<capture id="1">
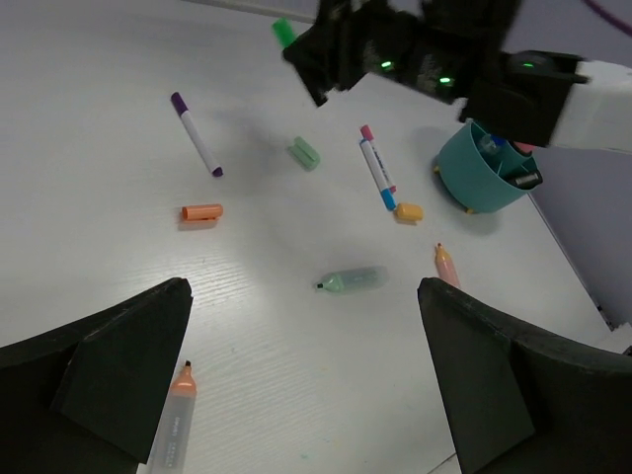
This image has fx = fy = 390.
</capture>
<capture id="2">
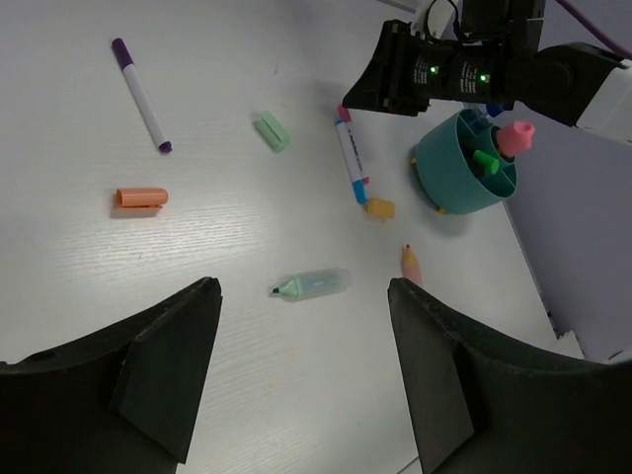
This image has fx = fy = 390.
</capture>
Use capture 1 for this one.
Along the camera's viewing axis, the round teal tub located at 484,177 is 0.57m out.
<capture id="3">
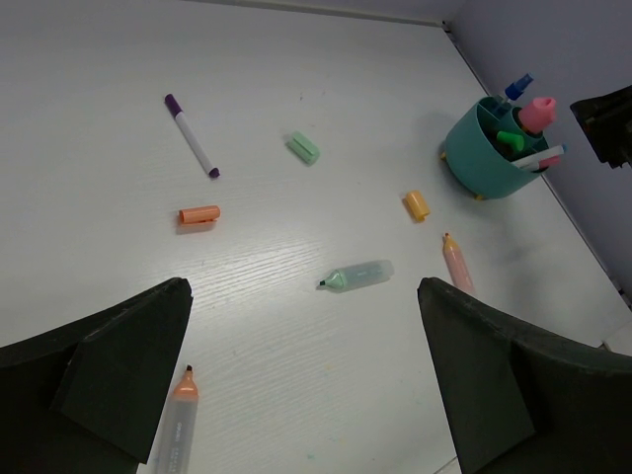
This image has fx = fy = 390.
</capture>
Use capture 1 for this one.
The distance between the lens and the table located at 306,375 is 0.39m.
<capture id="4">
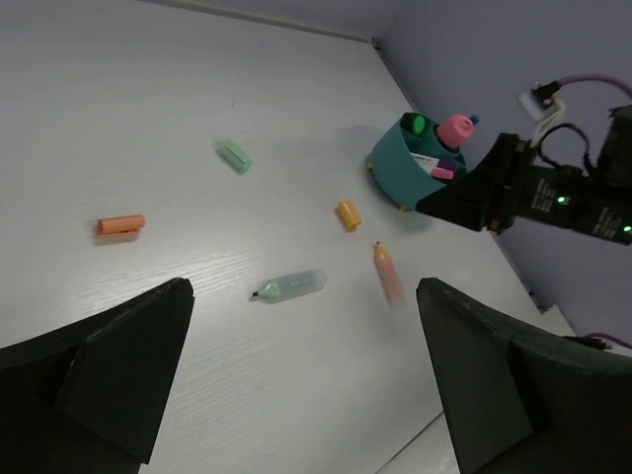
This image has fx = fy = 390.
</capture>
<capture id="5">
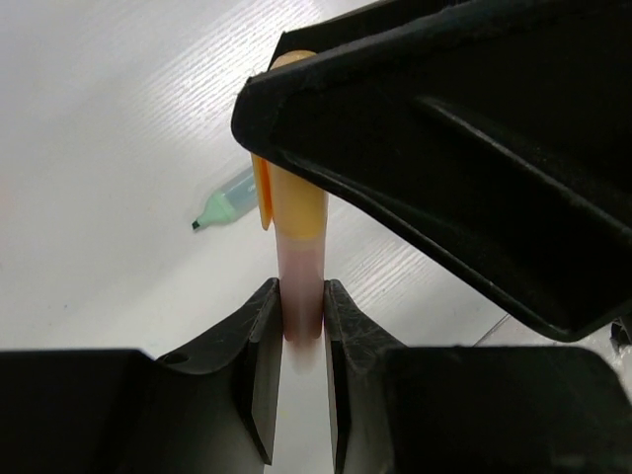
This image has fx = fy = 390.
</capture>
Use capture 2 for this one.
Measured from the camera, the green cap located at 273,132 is 0.45m away.
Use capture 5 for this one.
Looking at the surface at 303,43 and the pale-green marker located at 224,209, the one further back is the pale-green marker located at 224,209.
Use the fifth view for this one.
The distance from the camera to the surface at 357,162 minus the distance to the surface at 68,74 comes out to -0.18m.
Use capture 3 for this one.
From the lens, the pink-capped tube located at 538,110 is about 0.52m away.
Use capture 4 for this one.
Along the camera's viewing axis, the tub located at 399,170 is 0.59m out.
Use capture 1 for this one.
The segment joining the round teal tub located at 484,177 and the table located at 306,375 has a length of 0.39m.
